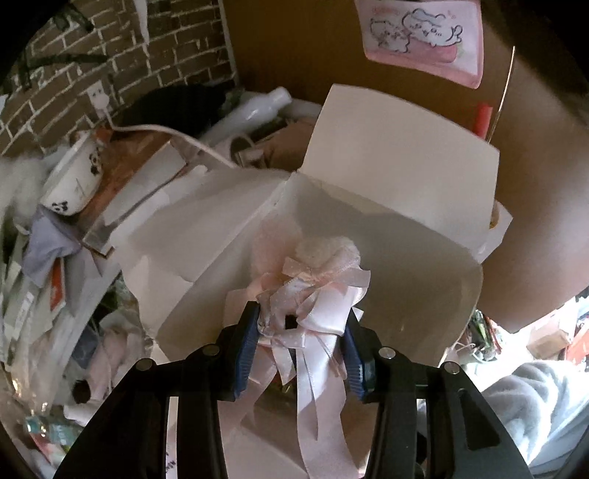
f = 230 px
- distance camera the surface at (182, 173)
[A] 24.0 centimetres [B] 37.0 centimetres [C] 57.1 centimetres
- [A] 24.0 centimetres
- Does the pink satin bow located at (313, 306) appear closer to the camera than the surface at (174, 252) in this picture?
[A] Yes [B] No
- [A] Yes
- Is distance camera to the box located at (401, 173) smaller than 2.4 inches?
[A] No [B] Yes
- [A] No
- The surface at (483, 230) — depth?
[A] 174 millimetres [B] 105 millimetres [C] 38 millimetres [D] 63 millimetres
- [B] 105 millimetres
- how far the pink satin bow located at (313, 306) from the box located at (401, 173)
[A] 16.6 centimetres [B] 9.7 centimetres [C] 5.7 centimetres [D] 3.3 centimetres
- [B] 9.7 centimetres
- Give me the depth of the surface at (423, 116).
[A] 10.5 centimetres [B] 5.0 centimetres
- [A] 10.5 centimetres
